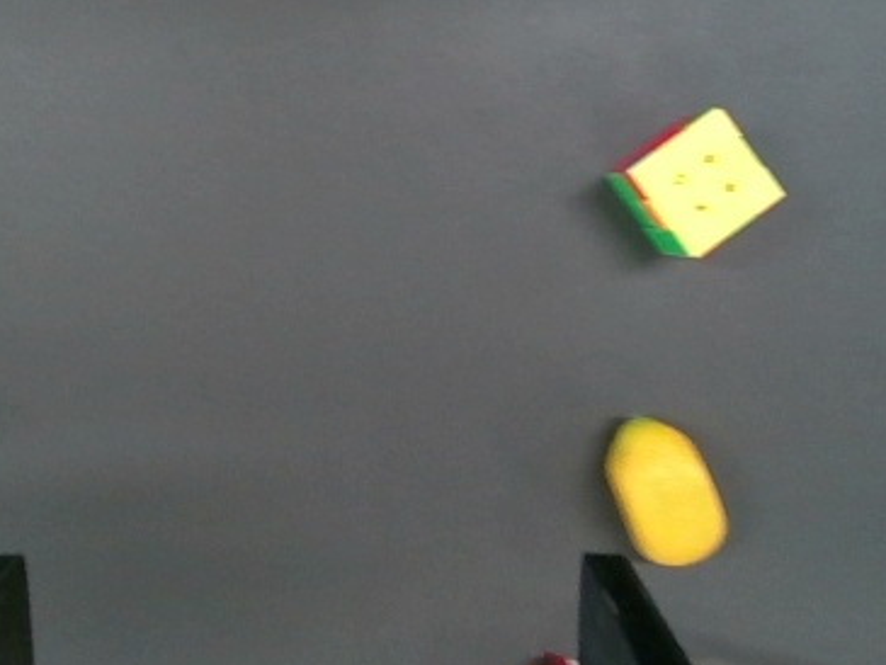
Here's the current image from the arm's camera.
Input: So how far is the yellow fruit near (668, 491) from the cube near (697, 183) (mm)? Digits only.
Output: 150
Input: Planning a pinch grasp on the cube: how wide is it (mm)? Digits only.
Output: 63
Input: The length of the yellow fruit is what (mm)? Digits only.
Output: 75
